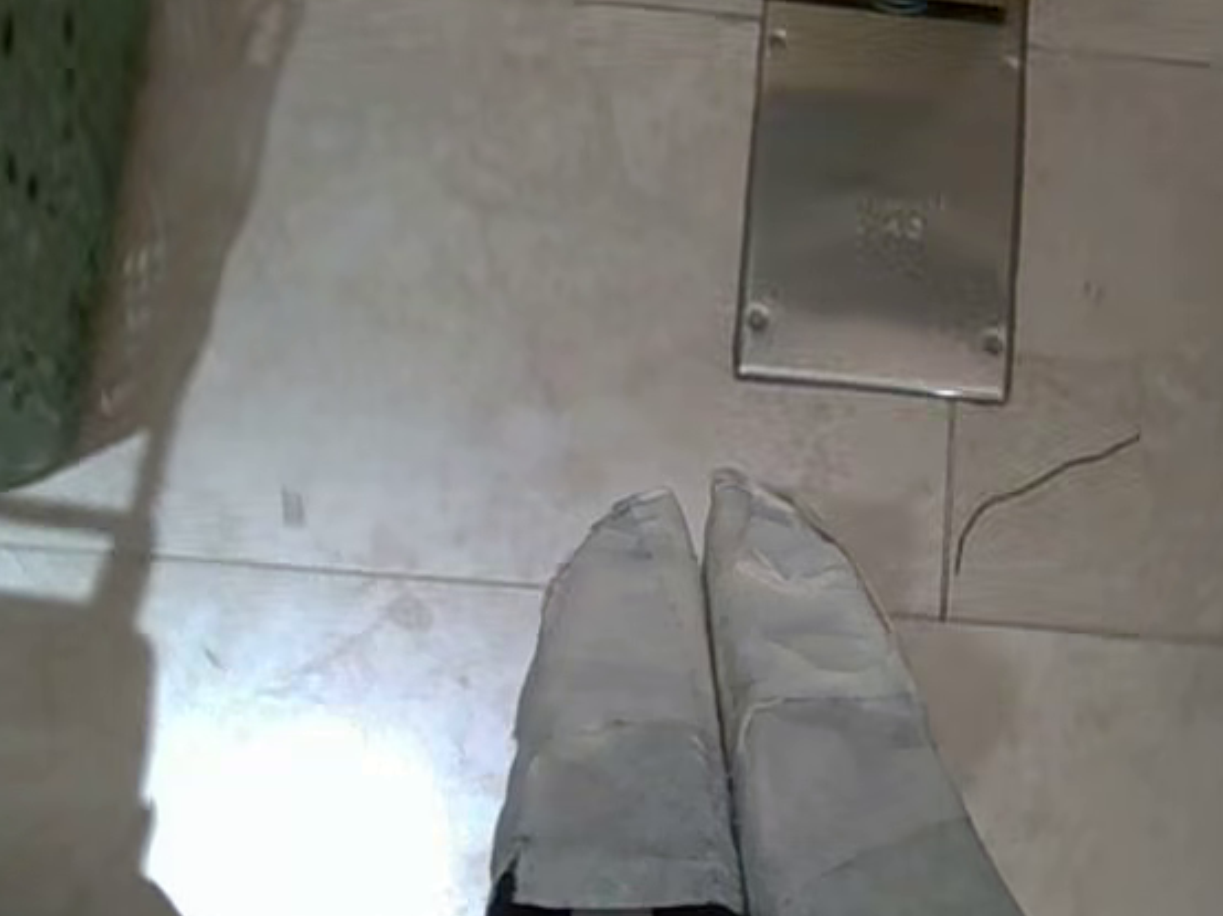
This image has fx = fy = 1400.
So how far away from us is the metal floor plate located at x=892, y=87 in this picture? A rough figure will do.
Roughly 81 cm from the viewpoint.
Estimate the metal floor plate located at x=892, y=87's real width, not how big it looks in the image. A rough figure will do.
Approximately 16 cm.
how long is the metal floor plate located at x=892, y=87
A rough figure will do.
Maybe 22 cm.
